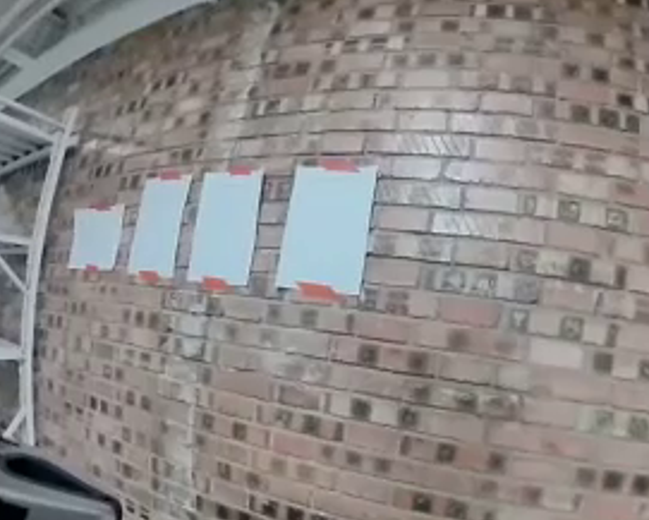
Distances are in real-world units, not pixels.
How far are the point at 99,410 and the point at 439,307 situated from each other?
1.147 m

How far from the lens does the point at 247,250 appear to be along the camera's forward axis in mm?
941

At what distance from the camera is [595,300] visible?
582 millimetres

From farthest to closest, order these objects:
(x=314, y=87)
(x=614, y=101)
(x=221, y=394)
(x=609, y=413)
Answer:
(x=314, y=87), (x=221, y=394), (x=614, y=101), (x=609, y=413)

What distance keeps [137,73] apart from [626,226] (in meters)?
1.657

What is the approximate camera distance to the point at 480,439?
612 mm

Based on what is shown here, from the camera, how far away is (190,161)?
3.633ft

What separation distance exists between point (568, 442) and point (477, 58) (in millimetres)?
904

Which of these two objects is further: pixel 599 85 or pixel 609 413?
pixel 599 85

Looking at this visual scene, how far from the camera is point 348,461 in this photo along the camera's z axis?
2.362 feet

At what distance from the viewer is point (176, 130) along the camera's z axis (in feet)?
3.846

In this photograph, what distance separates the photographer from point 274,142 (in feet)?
3.237

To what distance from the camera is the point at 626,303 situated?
21.79 inches

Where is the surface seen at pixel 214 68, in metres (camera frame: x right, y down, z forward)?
(-0.362, -0.613, 1.171)

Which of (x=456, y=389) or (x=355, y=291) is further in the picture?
(x=355, y=291)

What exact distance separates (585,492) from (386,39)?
3.893 feet

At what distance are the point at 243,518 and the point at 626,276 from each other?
1091 millimetres

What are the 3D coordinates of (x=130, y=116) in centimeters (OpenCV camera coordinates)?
(-70.3, -53.4, 131.4)

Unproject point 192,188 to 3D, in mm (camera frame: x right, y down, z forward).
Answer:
(-375, -210, 1075)

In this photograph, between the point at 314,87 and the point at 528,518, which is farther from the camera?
the point at 314,87

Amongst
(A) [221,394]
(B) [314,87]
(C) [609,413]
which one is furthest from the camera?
(B) [314,87]

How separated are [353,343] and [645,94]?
89.5cm

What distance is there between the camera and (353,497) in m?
0.696
